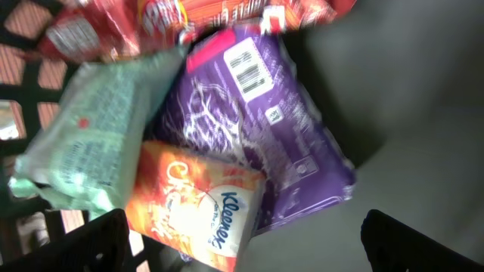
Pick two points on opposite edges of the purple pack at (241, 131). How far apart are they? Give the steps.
Physical size ≈ 12.2 cm
Edge pixels: (194, 49), (293, 220)
Size in the image = sqrt((293 - 194)^2 + (220 - 49)^2) = 198 px
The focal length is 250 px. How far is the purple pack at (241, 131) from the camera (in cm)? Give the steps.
Depth = focal length * physical size / size in the image = 250 * 12.2 / 198 = 15.4 cm
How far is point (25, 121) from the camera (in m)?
0.144
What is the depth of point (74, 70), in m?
0.166
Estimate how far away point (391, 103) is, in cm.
17.4
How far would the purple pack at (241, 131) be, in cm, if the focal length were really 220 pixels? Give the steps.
Depth = focal length * physical size / size in the image = 220 * 12.2 / 198 = 13.6 cm
